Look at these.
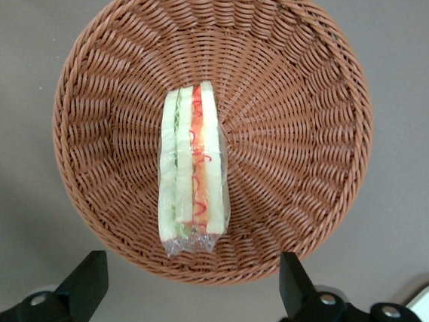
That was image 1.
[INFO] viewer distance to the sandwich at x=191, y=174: 22.8cm.
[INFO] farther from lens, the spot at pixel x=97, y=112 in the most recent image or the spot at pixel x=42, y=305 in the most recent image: The spot at pixel x=97, y=112 in the most recent image.
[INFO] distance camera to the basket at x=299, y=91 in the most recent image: 29.3cm.
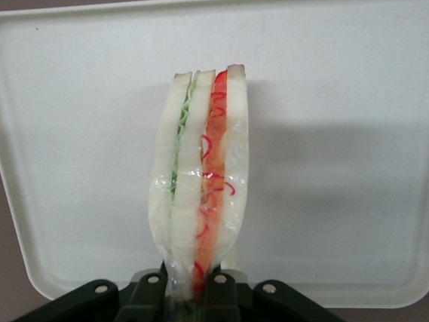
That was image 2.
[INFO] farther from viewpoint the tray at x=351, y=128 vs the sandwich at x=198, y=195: The tray.
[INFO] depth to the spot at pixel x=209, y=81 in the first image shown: 29.8cm.
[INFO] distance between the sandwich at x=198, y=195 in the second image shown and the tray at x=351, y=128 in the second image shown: 15.3cm.
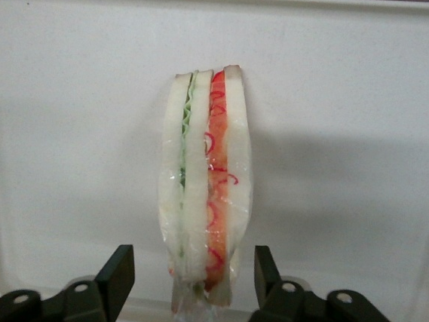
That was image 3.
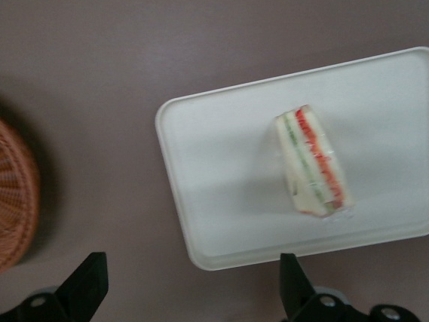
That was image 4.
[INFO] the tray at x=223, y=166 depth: 41.8cm.
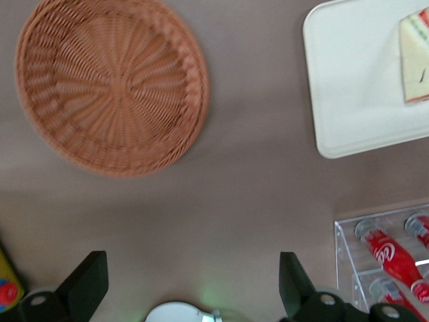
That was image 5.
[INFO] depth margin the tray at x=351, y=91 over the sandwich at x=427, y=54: 7.4cm.
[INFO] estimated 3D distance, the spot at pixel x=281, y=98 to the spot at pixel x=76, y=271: 45.6cm.
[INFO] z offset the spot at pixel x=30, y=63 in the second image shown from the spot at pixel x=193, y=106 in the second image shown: 6.4cm.
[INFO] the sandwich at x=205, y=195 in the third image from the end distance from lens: 15.2cm.
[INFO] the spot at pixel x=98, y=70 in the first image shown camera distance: 27.5cm.
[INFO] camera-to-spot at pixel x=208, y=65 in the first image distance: 29.3cm.
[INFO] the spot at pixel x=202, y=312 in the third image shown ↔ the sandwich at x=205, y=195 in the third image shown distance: 5.5cm.
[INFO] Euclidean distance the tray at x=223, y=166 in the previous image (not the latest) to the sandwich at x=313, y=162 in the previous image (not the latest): 12.6cm.
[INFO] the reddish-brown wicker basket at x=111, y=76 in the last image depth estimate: 47.9cm.
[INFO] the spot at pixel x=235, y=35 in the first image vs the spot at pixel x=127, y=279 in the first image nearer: The spot at pixel x=235, y=35 in the first image.
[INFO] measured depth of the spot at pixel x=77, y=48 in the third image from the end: 21.1cm.
